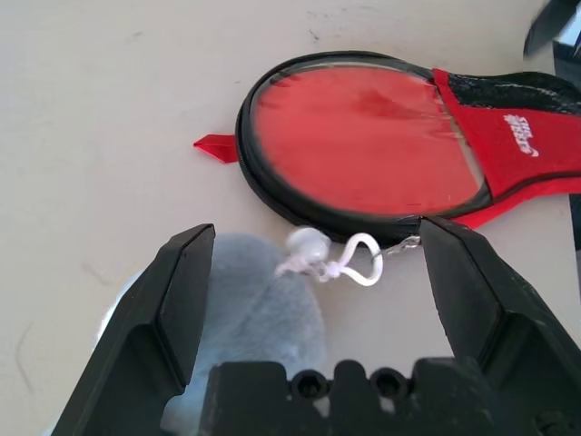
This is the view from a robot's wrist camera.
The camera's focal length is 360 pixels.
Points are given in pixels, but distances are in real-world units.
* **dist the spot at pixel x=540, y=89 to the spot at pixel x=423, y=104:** 10.5 centimetres
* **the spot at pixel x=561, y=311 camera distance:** 21.5 centimetres
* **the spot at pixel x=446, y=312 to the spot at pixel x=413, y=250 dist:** 13.7 centimetres
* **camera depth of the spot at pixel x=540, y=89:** 30.6 centimetres
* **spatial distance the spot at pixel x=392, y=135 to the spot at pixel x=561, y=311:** 15.9 centimetres
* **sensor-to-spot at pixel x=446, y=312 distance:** 9.9 centimetres
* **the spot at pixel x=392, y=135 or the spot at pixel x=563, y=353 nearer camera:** The spot at pixel x=563, y=353
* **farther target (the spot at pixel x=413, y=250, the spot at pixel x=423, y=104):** The spot at pixel x=423, y=104
